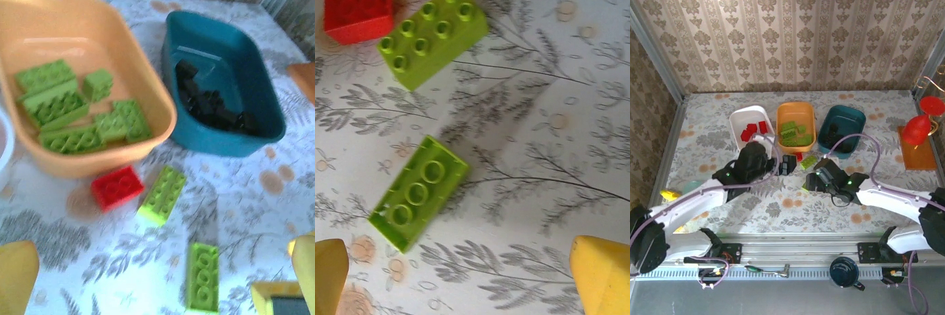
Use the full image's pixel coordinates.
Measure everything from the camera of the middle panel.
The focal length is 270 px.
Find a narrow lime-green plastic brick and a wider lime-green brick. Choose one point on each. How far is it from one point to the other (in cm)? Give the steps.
Narrow lime-green plastic brick: pixel (418, 191), depth ~ 15.8 cm
Wider lime-green brick: pixel (433, 35), depth ~ 15.7 cm
Gap in the image plane ~ 9.3 cm
Depth gap = 15.8 - 15.7 = 0.1 cm
Straight-line distance = sqrt(gap in the image plane**2 + depth gap**2) = sqrt(9.3**2 + 0.1**2) = 9.3 cm
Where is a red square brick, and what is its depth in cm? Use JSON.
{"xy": [359, 9], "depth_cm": 17.2}
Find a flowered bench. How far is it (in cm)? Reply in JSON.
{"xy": [564, 88], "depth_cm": 15.4}
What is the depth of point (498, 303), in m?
0.149
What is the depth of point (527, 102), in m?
0.158
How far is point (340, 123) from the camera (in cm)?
19.0
